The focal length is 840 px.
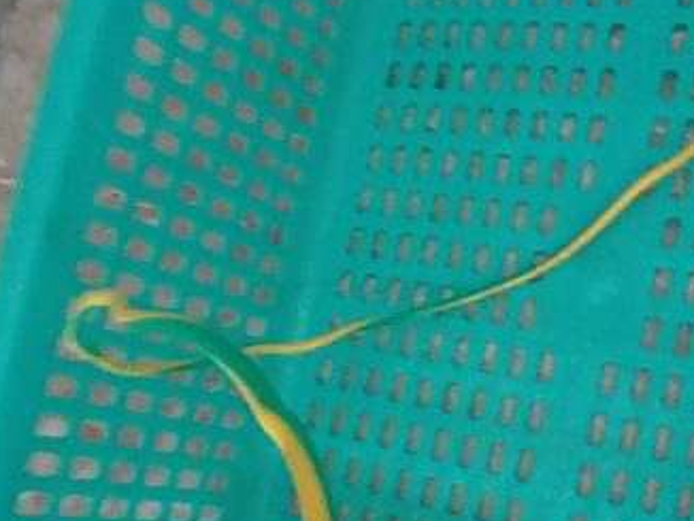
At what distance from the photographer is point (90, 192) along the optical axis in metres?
0.217

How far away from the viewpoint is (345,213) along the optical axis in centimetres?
29.1

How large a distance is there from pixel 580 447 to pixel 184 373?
120 millimetres

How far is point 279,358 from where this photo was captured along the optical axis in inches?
11.26

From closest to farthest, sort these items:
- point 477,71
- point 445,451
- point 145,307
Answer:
point 145,307, point 445,451, point 477,71

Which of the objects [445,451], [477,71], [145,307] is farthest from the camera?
[477,71]

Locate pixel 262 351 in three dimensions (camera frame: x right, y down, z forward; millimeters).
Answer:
(-28, 31, 275)

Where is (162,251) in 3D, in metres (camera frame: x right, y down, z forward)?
(-0.053, -0.002, 0.240)

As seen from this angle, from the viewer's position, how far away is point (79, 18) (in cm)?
21.7

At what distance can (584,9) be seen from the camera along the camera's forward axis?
10.88 inches

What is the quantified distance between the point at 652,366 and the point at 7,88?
299 millimetres

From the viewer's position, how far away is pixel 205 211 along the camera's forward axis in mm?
253

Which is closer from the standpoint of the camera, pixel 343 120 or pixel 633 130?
pixel 633 130

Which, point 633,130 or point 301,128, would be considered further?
point 301,128

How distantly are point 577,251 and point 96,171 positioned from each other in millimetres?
142

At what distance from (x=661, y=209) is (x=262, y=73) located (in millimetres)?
127

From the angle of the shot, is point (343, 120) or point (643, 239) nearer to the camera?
point (643, 239)

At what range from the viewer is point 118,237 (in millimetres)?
226

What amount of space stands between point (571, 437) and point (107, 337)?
0.447ft

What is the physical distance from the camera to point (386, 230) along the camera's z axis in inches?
11.13

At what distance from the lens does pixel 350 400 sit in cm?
27.3

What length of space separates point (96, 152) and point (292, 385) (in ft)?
0.351

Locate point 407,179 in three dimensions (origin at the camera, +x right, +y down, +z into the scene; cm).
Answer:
(2.0, -2.6, 28.5)
